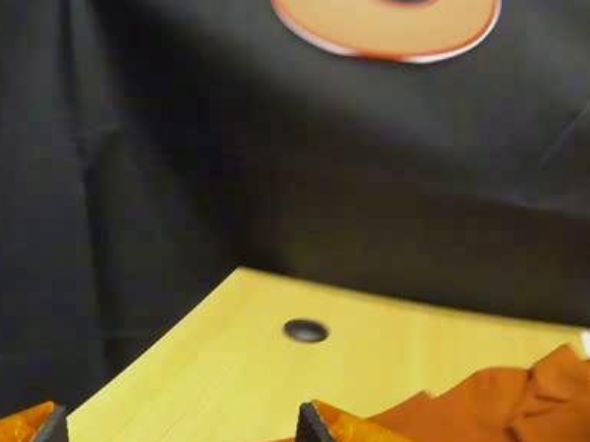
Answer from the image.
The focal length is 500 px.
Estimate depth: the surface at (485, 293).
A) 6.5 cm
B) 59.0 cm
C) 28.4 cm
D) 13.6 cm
B) 59.0 cm

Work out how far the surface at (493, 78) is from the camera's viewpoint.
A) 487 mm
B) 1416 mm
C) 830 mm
A) 487 mm

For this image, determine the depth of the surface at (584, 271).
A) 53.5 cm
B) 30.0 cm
A) 53.5 cm

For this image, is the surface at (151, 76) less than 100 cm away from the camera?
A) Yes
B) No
A) Yes

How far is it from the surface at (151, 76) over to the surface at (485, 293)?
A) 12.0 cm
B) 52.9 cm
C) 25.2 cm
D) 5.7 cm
B) 52.9 cm

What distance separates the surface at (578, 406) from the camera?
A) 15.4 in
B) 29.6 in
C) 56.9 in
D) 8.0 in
A) 15.4 in

